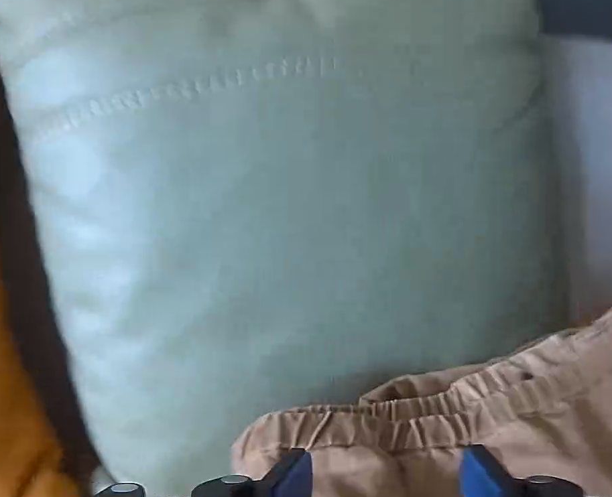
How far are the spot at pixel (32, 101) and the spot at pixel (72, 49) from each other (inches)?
1.6
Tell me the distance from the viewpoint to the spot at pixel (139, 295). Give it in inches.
10.3
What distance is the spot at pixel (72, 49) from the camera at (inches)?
9.8
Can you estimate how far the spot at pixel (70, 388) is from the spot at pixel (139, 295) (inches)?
4.8
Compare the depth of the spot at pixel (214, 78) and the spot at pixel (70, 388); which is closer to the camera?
spot at pixel (214, 78)
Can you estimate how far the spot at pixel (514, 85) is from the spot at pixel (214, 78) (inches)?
7.1
